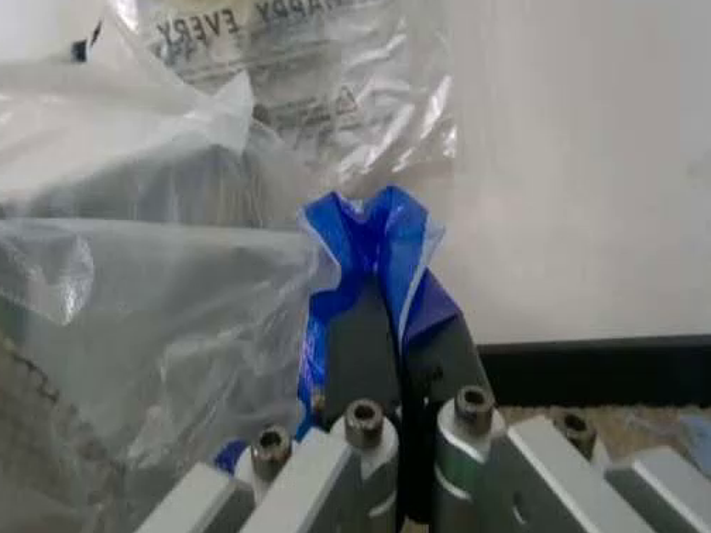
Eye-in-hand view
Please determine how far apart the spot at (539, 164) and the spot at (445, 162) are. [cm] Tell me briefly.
Around 7.1 cm.
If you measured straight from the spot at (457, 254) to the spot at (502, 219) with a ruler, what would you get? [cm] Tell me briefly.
4.3 cm or so.
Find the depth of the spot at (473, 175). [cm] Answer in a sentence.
Its depth is about 37.6 cm.
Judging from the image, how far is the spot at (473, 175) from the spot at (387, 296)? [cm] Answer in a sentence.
I get 28.3 cm.
